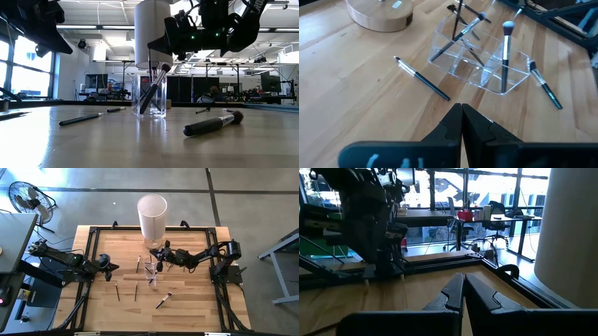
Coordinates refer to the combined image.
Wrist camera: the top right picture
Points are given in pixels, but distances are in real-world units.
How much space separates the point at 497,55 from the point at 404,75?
245 mm

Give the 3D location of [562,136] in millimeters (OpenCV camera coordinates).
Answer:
(236, 106, 314)

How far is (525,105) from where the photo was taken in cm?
33.3

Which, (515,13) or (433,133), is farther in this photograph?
(515,13)

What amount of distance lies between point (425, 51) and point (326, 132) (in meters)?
0.22

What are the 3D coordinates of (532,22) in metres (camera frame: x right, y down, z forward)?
(0.320, -0.242, 0.577)

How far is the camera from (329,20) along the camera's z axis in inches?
11.90

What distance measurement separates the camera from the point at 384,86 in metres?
0.26

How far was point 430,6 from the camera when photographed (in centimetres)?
43.7

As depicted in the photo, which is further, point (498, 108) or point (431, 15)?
point (431, 15)

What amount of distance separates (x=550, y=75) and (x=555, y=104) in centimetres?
10.3

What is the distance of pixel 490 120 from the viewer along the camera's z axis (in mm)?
283

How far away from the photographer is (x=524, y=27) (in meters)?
0.54

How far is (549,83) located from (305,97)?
0.51 meters

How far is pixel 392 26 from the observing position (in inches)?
12.85

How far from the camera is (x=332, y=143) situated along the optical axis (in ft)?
0.64

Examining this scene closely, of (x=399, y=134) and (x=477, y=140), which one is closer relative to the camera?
(x=477, y=140)
